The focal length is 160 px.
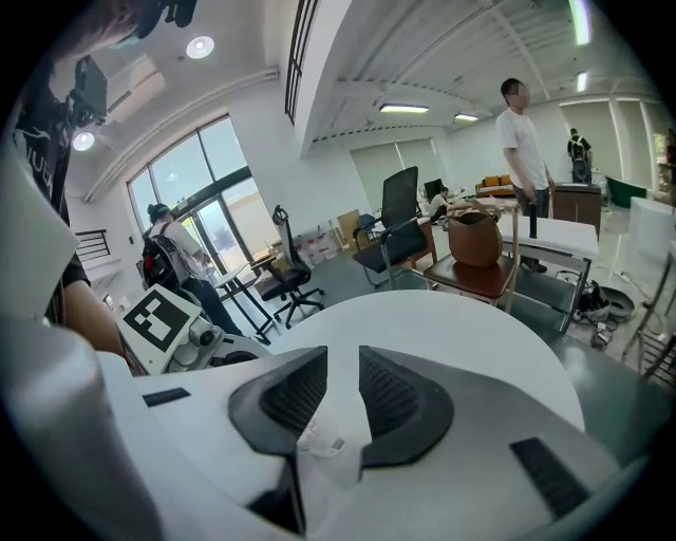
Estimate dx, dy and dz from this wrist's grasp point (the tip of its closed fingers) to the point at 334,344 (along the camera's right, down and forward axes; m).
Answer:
(-0.003, 0.093, 0.181)

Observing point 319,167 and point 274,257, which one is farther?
point 319,167

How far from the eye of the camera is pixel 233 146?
113.92 inches

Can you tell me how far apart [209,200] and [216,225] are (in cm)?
65.3

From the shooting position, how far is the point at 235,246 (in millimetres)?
3533

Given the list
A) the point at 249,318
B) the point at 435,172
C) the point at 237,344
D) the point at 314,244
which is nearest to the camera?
the point at 237,344

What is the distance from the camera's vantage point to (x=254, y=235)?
3570mm

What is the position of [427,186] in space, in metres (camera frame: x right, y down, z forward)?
(2.662, -2.502, 4.201)

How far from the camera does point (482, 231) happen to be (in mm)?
527

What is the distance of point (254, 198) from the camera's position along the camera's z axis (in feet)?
11.09

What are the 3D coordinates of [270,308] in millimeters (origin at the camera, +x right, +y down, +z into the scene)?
(-1015, 582, 2214)

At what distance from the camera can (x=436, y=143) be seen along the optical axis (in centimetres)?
400.4

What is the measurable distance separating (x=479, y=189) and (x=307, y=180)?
5.21 meters

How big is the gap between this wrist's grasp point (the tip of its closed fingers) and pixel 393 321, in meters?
0.21

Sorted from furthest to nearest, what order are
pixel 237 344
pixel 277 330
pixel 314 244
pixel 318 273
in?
1. pixel 314 244
2. pixel 318 273
3. pixel 277 330
4. pixel 237 344

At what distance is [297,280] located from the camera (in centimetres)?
157.1

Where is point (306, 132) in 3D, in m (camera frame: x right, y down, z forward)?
(-0.568, -2.347, 2.236)

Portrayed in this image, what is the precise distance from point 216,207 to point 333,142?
330.3cm

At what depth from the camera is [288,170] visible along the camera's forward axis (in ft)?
10.62

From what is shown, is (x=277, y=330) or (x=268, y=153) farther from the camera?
(x=268, y=153)

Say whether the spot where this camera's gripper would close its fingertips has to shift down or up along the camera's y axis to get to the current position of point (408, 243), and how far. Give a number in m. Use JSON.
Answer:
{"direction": "up", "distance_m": 0.241}

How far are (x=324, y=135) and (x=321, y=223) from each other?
6.873 ft

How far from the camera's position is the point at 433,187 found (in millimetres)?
4170

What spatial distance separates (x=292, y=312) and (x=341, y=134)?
13.753ft

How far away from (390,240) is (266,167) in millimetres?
3394

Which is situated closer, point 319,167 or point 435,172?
point 319,167

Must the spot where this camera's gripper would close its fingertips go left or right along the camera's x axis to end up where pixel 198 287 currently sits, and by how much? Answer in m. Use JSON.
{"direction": "left", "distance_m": 1.018}
